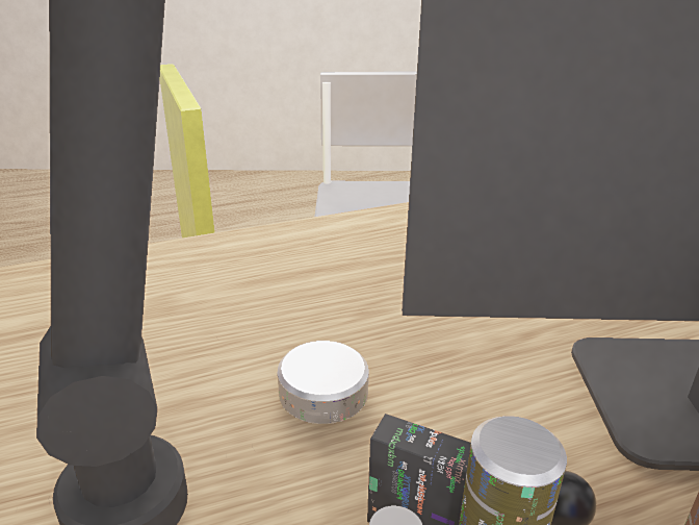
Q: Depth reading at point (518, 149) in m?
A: approximately 0.468m
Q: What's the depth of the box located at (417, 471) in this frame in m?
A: approximately 0.420m
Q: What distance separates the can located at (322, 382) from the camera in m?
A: approximately 0.552m
